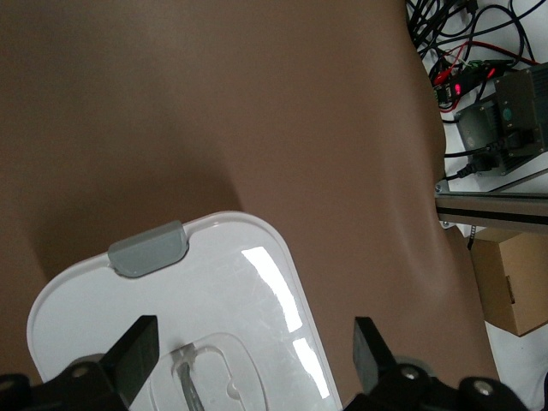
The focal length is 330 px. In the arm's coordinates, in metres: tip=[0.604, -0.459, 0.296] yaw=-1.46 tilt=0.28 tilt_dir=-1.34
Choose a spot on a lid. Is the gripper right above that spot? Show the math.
Lid: at (241, 346)
Going straight down, the gripper lands at: (222, 268)
Offset right in the picture: about 0.016 m
Offset up in the picture: about -0.078 m
Picture right, in the arm's axes = (cos(yaw), sin(yaw)) = (cos(-1.46), sin(-1.46)) = (0.111, -0.994)
Picture up, in the arm's axes = (-sin(yaw), cos(yaw)) = (0.994, 0.111)
Move = offset right * picture right + offset up * picture up = 0.016 * (0.111, -0.994) + (-0.078) * (0.994, 0.111) = (-0.076, -0.025) m
Goal = tip + move = (0.604, -0.459) + (-0.076, -0.025) = (0.528, -0.484) m
Distance to move = sqrt((-0.076)^2 + (-0.025)^2) = 0.080 m
Lined up (within 0.02 m)? 0.080 >= 0.02, so no
